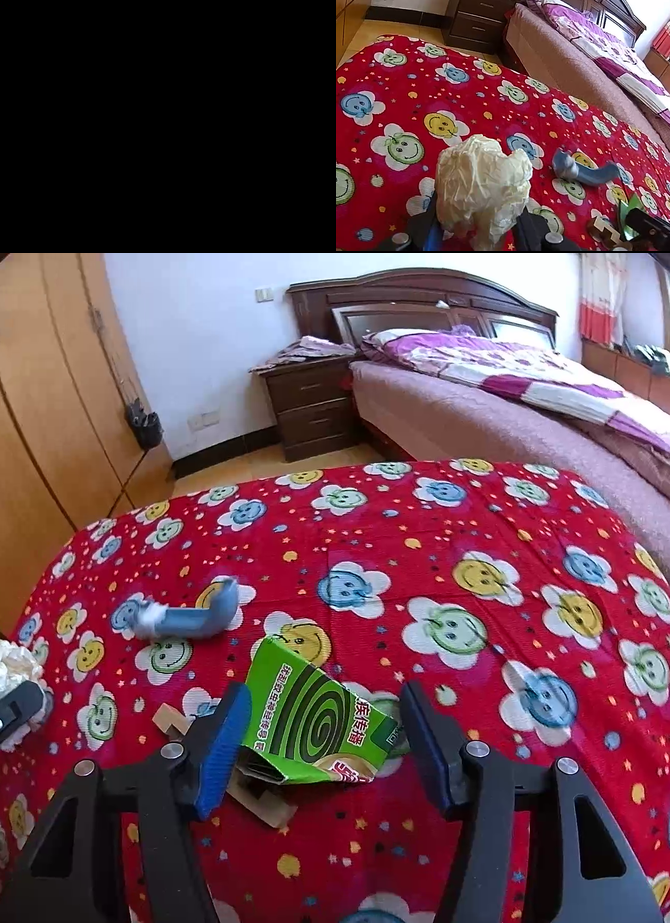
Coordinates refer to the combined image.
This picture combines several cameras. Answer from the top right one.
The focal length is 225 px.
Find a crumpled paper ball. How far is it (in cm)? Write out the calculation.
Location: (483, 181)
Edges: (434, 187), (517, 217)
Size in pixels = sqrt((517 - 434)^2 + (217 - 187)^2) = 88 px
Real size: about 3.6 cm
Depth = focal length * real size / size in pixels = 225 * 3.6 / 88 = 9.2 cm
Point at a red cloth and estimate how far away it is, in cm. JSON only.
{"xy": [356, 72], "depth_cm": 19.1}
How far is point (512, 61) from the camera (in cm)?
146.7
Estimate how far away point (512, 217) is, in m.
0.087
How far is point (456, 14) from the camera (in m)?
1.396
